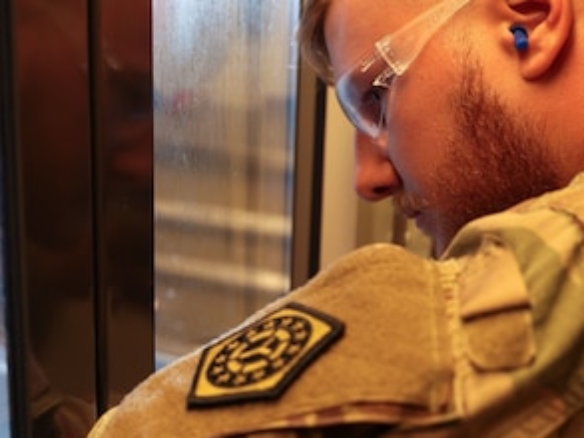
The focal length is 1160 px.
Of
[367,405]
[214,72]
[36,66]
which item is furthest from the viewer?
[214,72]

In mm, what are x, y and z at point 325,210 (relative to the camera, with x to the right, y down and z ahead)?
(43, -11, 1600)

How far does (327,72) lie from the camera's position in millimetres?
1119

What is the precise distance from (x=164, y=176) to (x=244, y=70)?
8.9 inches

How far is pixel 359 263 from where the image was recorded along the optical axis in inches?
26.3

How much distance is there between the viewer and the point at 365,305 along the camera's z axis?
0.64 m

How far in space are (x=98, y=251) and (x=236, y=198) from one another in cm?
46

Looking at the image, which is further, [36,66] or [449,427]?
[36,66]

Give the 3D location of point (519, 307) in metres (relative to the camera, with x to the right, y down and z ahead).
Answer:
(0.11, 0.05, 0.61)

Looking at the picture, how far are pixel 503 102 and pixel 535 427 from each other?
407mm

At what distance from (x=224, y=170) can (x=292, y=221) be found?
21 cm

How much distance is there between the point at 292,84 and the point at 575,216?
84 cm

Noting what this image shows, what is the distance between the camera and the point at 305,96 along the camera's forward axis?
4.80ft

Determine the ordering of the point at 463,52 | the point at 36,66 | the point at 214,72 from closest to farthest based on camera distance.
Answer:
1. the point at 36,66
2. the point at 463,52
3. the point at 214,72

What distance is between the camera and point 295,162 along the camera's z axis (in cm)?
147

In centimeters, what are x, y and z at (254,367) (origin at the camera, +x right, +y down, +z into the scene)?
(-2, 8, 63)

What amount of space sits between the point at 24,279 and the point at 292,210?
0.69 metres

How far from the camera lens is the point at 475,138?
0.97 meters

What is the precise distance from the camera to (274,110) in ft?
4.70

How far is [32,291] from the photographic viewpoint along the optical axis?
84cm

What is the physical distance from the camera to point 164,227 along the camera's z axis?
1.17 meters

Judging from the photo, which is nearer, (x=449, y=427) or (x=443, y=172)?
(x=449, y=427)

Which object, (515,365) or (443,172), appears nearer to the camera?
(515,365)
